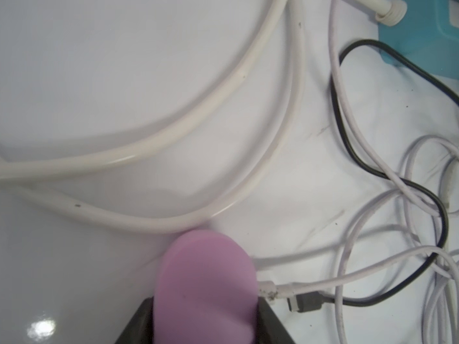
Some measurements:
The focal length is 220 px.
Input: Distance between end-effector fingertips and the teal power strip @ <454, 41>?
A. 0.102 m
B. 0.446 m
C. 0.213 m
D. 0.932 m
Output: C. 0.213 m
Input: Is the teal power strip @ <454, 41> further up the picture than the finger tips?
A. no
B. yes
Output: B. yes
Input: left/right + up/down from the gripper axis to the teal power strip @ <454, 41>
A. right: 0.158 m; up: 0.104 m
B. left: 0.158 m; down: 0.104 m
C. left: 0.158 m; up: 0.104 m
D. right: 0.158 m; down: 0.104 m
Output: A. right: 0.158 m; up: 0.104 m
